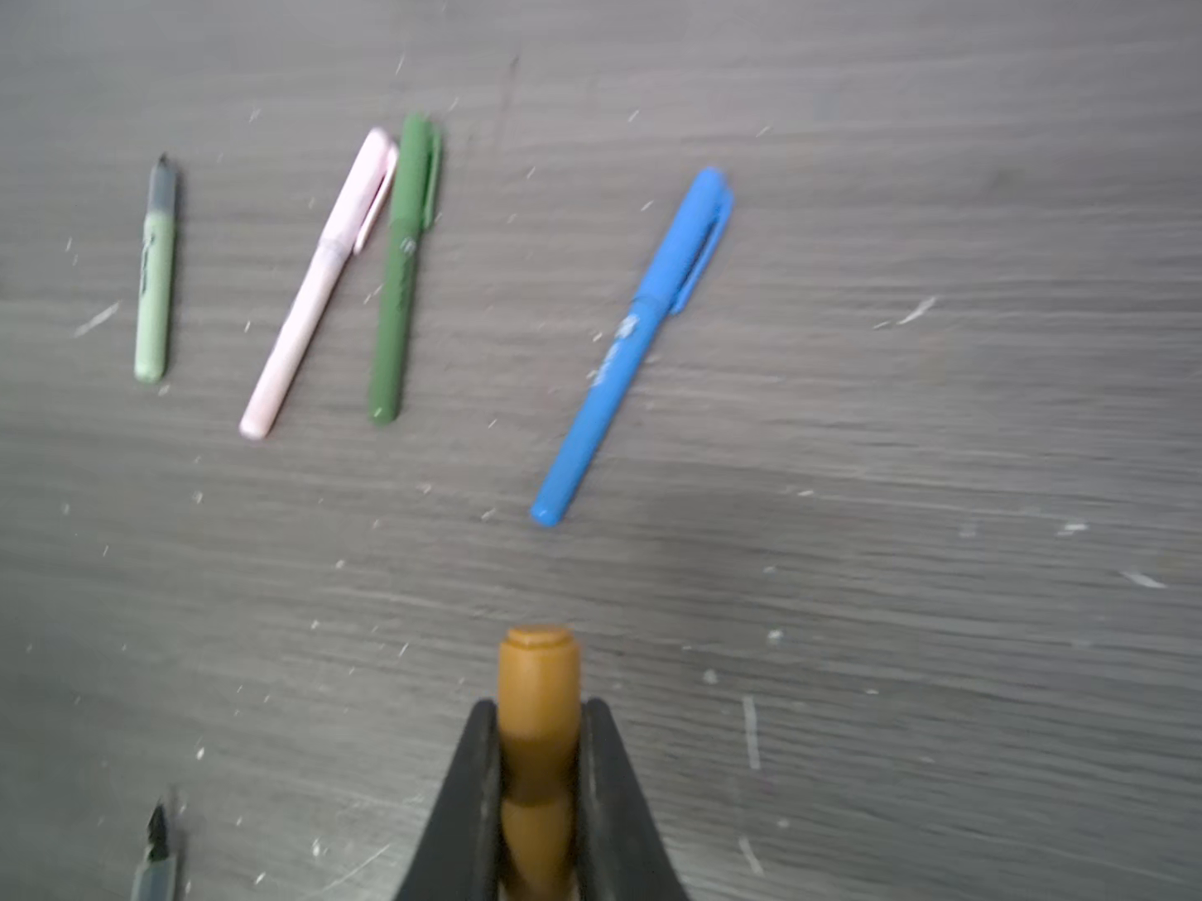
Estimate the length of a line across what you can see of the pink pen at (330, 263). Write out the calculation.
Actual size: about 13.9 cm
Opposite edges: (251, 438), (389, 136)
Size in pixels = sqrt((389 - 251)^2 + (438 - 136)^2) = 332 px
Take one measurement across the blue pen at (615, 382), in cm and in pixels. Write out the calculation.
Actual size: about 13.7 cm
Opposite edges: (542, 523), (724, 177)
Size in pixels = sqrt((724 - 542)^2 + (523 - 177)^2) = 391 px
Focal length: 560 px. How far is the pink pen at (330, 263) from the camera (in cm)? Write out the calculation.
Depth = focal length * actual size / size in pixels = 560 * 13.9 / 332 = 23.4 cm
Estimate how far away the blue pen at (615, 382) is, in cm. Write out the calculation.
Depth = focal length * actual size / size in pixels = 560 * 13.7 / 391 = 19.6 cm
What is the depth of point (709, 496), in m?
0.178
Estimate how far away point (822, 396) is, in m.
0.183
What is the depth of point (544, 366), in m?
0.207
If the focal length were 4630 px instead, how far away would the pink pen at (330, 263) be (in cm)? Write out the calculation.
Depth = focal length * actual size / size in pixels = 4630 * 13.9 / 332 = 193.8 cm
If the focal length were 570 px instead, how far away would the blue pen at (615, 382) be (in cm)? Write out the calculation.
Depth = focal length * actual size / size in pixels = 570 * 13.7 / 391 = 20.0 cm
